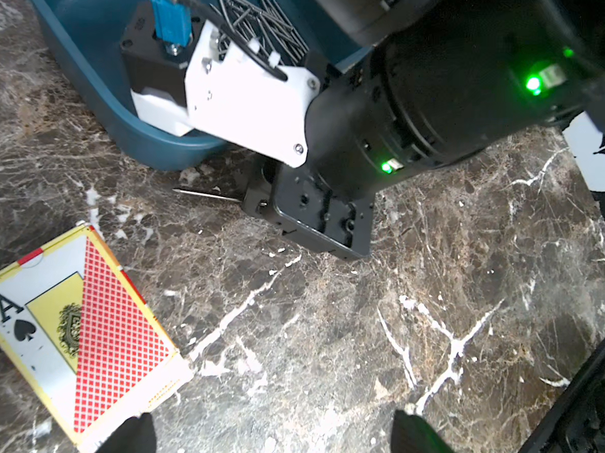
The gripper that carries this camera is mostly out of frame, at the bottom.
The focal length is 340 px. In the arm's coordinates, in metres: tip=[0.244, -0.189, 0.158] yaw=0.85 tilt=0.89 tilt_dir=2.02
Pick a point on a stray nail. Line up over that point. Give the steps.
Stray nail: at (205, 194)
Going straight down, the gripper lands at: (176, 391)
Gap right in the picture ≈ 0.008 m
Gap up in the picture ≈ 0.128 m
Picture right, in the arm's axes = (cos(yaw), sin(yaw)) = (cos(0.85), sin(0.85)) = (0.660, 0.751)
Picture up, in the arm's axes = (-sin(yaw), cos(yaw)) = (-0.751, 0.660)
Move = gap right × picture right + gap up × picture up = 0.008 × (0.660, 0.751) + 0.128 × (-0.751, 0.660) = (-0.091, 0.090) m
Goal = tip + move = (0.244, -0.189) + (-0.091, 0.090) = (0.153, -0.099) m
Length of the move = √((-0.091)² + 0.090²) = 0.128 m
Already lined up (within 0.02 m)? 0.128 ≥ 0.02, so no
